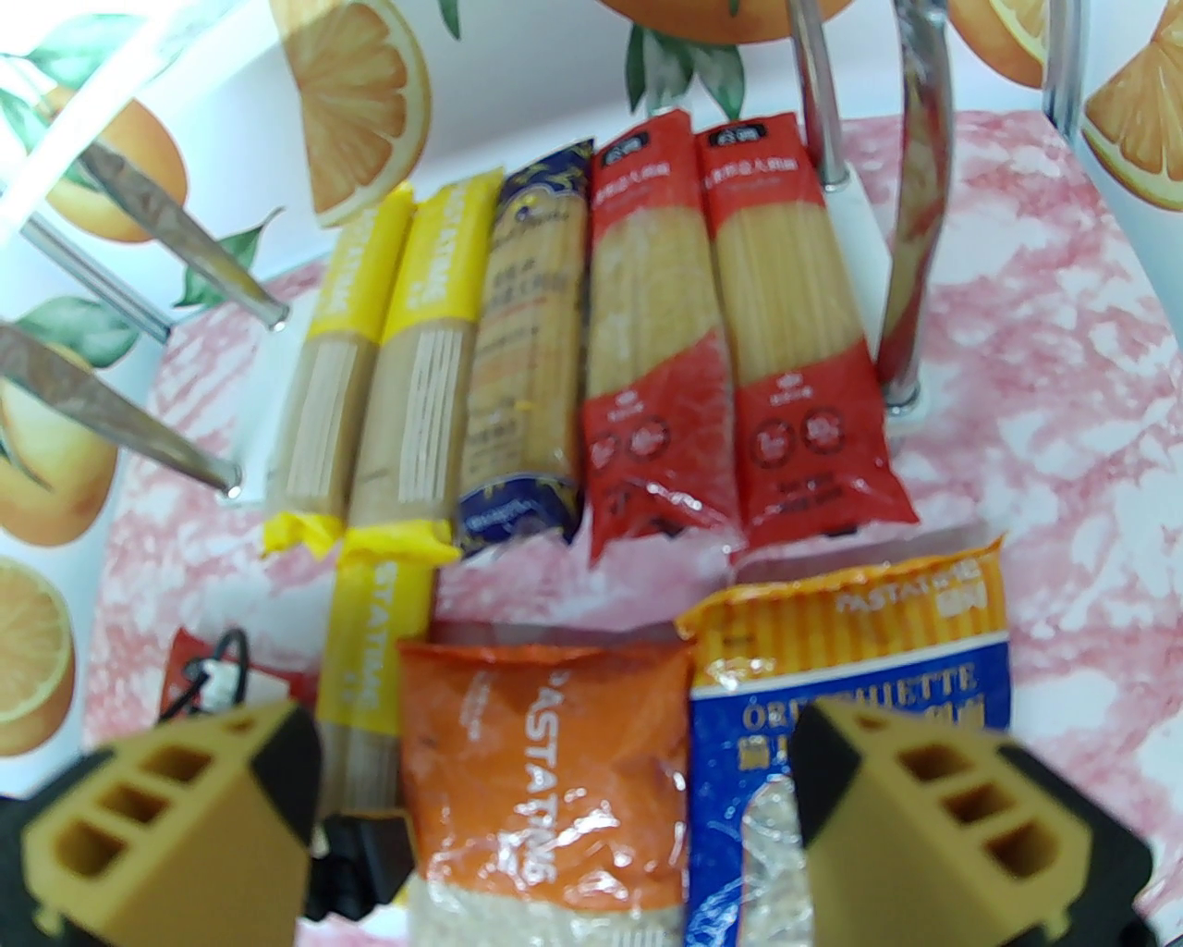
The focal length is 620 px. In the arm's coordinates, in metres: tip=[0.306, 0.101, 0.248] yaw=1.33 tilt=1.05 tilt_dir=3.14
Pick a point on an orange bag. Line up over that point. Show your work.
Orange bag: pixel (543, 761)
Going straight down, the gripper lands at: (730, 755)
Gap right in the image ≈ -0.090 m
Gap up in the image ≈ 0.003 m
Image right, in the arm's axes = (cos(yaw), sin(yaw)) = (cos(1.33), sin(1.33)) = (0.238, 0.971)
Image up, in the arm's axes = (-sin(yaw), cos(yaw)) = (-0.971, 0.238)
Move = gap right × image right + gap up × image up = -0.090 × (0.238, 0.971) + 0.003 × (-0.971, 0.238) = (-0.024, -0.087) m
New position = tip + move = (0.306, 0.101) + (-0.024, -0.087) = (0.282, 0.014) m
Distance to move = √((-0.024)² + (-0.087)²) = 0.090 m
Already lined up (within 0.02 m)? 0.090 ≥ 0.02, so no
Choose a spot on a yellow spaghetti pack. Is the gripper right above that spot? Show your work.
Yellow spaghetti pack: pixel (310, 478)
Going straight down, the gripper lands at: (730, 755)
Gap right in the image ≈ -0.214 m
Gap up in the image ≈ 0.155 m
Image right, in the arm's axes = (cos(yaw), sin(yaw)) = (cos(1.33), sin(1.33)) = (0.238, 0.971)
Image up, in the arm's axes = (-sin(yaw), cos(yaw)) = (-0.971, 0.238)
Move = gap right × image right + gap up × image up = -0.214 × (0.238, 0.971) + 0.155 × (-0.971, 0.238) = (-0.201, -0.171) m
New position = tip + move = (0.306, 0.101) + (-0.201, -0.171) = (0.105, -0.070) m
Distance to move = √((-0.201)² + (-0.171)²) = 0.264 m
Lined up (within 0.02 m)? 0.264 ≥ 0.02, so no
